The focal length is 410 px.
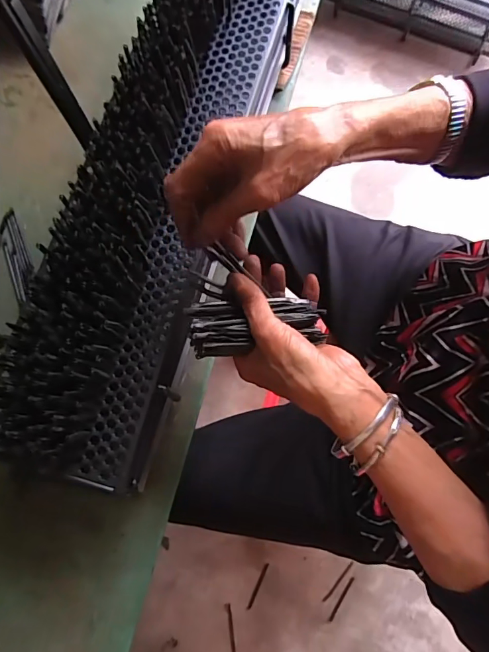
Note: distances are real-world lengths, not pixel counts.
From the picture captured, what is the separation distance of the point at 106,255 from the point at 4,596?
0.34 meters

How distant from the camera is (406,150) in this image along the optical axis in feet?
1.10

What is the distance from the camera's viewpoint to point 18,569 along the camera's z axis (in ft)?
1.32

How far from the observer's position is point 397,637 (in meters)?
0.90

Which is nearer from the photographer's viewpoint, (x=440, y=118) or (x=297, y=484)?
(x=440, y=118)

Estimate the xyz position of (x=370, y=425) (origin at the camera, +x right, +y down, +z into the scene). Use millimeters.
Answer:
(88, 70, 284)

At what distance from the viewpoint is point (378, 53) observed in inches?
51.22

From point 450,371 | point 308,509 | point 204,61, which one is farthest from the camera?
point 308,509

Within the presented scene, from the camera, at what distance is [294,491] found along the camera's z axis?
0.49 m

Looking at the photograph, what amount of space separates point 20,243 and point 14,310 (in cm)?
8.1

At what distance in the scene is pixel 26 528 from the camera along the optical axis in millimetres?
415

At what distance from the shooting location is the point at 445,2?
1151mm

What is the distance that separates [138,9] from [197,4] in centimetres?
21.6

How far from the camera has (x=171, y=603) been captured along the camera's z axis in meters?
0.90

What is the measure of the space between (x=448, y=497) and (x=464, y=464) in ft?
0.23

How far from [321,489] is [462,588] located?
218 mm

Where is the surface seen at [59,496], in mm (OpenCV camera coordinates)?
(-190, 177, 423)

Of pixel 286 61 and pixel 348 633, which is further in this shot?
pixel 348 633

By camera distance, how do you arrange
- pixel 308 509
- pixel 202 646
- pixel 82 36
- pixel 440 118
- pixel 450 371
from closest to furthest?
pixel 440 118, pixel 450 371, pixel 308 509, pixel 82 36, pixel 202 646

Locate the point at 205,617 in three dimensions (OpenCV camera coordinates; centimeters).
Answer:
(-8.5, 64.7, 90.0)

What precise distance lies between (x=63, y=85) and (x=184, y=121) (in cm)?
11.1

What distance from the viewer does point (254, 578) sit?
92.7 cm
